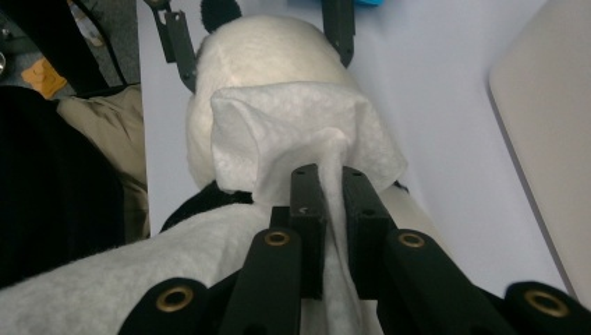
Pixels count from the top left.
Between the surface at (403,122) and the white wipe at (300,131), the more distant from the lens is the surface at (403,122).
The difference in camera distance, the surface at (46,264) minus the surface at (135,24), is -88.1cm.
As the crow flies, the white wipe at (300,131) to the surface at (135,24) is 131.4cm.
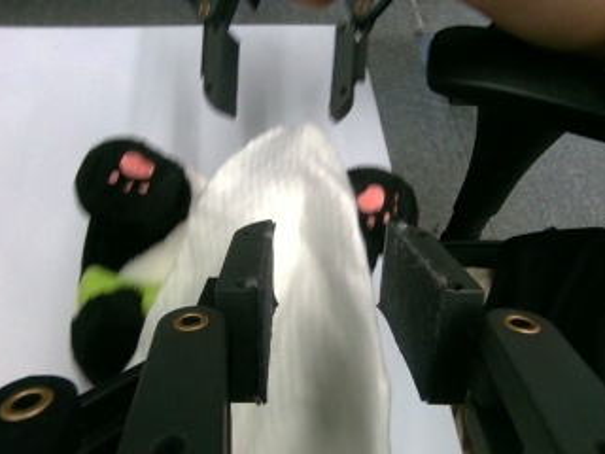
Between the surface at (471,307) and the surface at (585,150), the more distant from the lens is the surface at (585,150).
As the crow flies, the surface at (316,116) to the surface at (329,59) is 7.0cm.
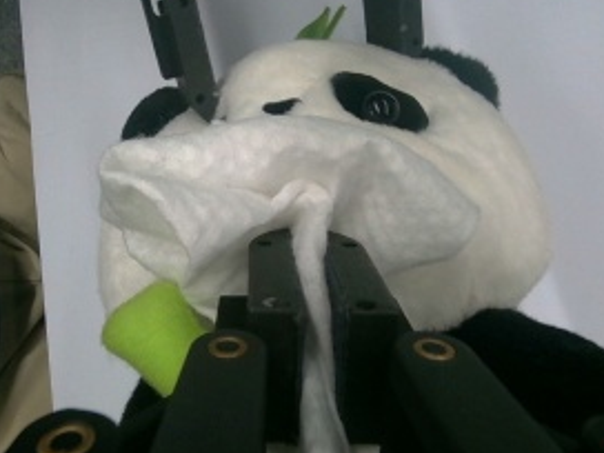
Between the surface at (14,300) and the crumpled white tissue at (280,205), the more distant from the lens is the surface at (14,300).
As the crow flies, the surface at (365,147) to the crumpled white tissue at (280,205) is 2.0cm.
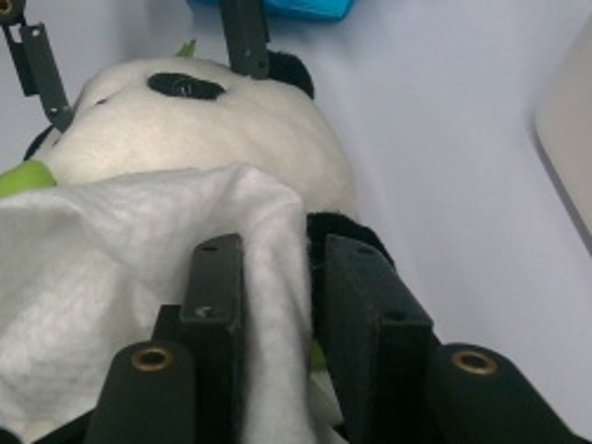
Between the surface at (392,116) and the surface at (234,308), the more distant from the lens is the surface at (392,116).
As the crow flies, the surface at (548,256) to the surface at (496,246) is 2.4cm.
